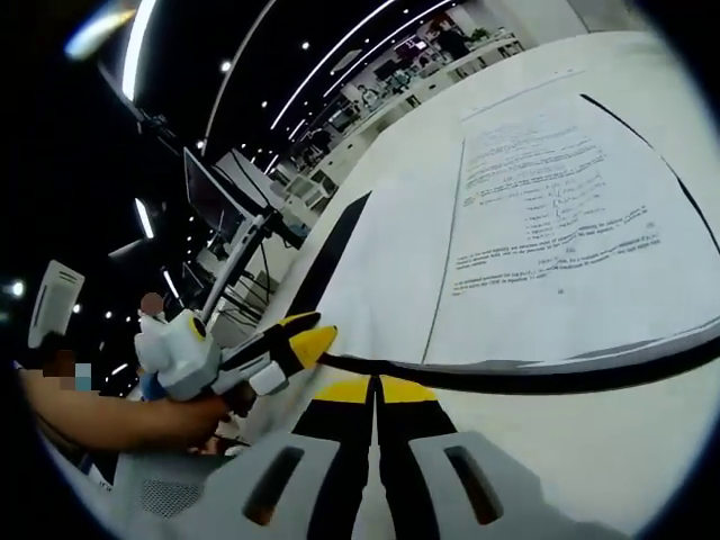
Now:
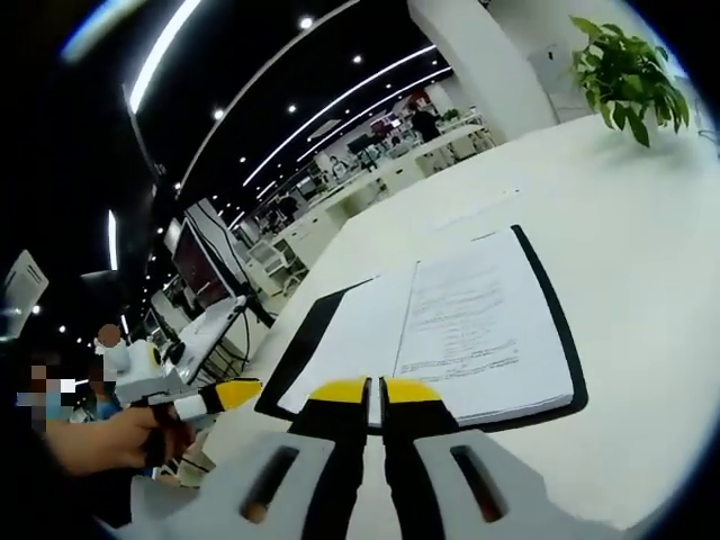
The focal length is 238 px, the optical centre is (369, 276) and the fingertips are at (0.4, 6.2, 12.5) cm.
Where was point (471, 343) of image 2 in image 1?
[573, 214]
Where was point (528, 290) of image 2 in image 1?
[633, 146]
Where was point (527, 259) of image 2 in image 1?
[615, 119]
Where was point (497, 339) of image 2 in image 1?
[614, 206]
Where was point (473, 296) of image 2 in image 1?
[555, 156]
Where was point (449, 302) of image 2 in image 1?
[520, 165]
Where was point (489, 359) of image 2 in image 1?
[611, 239]
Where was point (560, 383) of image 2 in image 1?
out of view
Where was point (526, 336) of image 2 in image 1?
[655, 203]
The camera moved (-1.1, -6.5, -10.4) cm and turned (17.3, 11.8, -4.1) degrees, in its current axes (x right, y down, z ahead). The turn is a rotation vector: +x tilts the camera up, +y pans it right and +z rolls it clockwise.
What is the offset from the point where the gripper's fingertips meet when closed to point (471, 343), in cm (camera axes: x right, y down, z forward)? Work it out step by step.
Match in image 1: (573, 214)
Lens distortion: too large to triangulate
Depth by eye ≈ 22.6 cm
Right of the camera ≈ 10.8 cm
Down from the camera ≈ 7.1 cm
From the fingertips = (right, down, depth) - fingertips = (10.8, 7.1, 22.6) - (0.4, 6.2, 12.5) = (10.4, 0.9, 10.1) cm
Between the fingers? no
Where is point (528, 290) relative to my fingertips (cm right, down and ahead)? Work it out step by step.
Match in image 1: (633, 146)
Lens distortion: too large to triangulate
Depth by eye ≈ 22.8 cm
Right of the camera ≈ 18.2 cm
Down from the camera ≈ 1.7 cm
From the fingertips = (right, down, depth) - fingertips = (18.2, 1.7, 22.8) - (0.4, 6.2, 12.5) = (17.8, -4.5, 10.3) cm
Between the fingers? no
